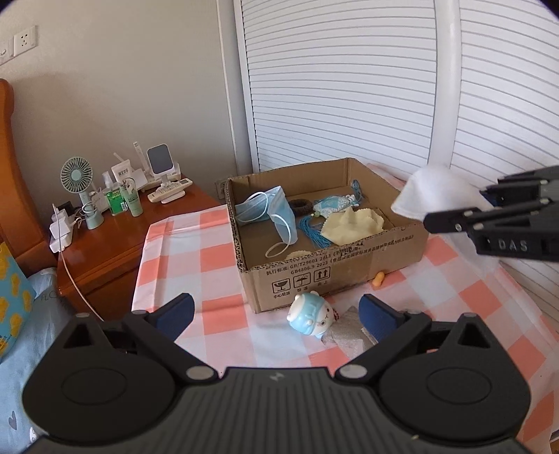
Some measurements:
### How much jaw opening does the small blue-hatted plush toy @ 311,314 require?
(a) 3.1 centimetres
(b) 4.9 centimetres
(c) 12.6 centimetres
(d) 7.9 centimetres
(b) 4.9 centimetres

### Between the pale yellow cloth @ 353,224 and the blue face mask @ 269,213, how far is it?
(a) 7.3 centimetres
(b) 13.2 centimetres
(b) 13.2 centimetres

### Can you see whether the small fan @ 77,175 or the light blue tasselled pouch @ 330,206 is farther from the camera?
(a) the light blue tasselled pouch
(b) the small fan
(b) the small fan

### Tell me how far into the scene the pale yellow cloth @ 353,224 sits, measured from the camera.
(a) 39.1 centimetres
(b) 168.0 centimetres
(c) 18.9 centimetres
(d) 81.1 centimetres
(a) 39.1 centimetres

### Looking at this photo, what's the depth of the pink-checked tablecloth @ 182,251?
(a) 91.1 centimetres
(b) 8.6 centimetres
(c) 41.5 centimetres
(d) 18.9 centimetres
(c) 41.5 centimetres

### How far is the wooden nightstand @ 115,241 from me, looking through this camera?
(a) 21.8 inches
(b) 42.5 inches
(a) 21.8 inches

